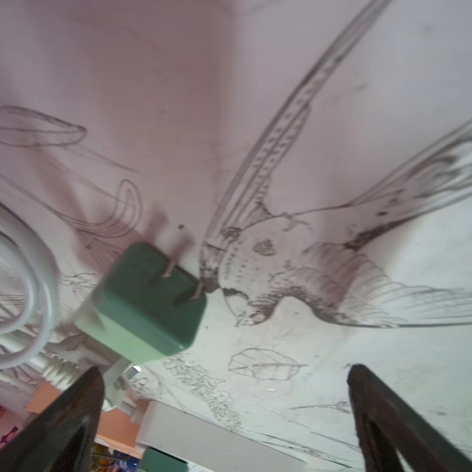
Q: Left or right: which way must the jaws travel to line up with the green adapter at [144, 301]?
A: left
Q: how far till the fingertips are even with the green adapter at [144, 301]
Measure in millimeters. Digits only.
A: 16
